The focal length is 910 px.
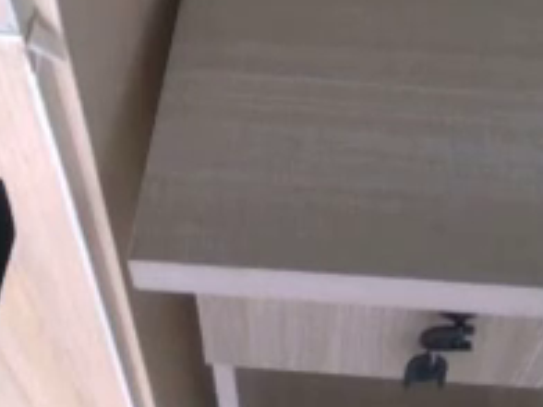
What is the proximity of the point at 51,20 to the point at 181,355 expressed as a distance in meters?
0.435

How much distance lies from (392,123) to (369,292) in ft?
0.348

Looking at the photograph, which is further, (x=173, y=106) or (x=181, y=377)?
(x=181, y=377)

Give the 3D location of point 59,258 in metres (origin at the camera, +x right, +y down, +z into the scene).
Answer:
(-0.125, 0.034, 0.541)

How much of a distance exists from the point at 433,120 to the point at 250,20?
130mm

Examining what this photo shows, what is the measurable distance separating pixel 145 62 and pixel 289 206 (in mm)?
156

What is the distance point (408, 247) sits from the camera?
1.528ft

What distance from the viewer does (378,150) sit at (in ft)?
1.653

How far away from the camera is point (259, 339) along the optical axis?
0.546 metres

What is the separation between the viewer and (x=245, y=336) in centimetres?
54.4

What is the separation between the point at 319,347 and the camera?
0.547 m

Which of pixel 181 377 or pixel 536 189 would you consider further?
pixel 181 377

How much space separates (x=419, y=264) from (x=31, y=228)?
21.9 centimetres

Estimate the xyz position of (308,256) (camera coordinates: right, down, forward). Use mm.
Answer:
(19, 28, 461)

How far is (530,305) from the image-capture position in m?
0.460

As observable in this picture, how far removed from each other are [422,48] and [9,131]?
24.8 centimetres

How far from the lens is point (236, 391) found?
0.656 metres

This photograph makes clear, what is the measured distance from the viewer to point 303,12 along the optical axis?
56.8 cm

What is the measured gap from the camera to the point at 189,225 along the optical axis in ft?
1.551

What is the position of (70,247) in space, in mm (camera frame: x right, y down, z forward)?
(-116, 27, 532)
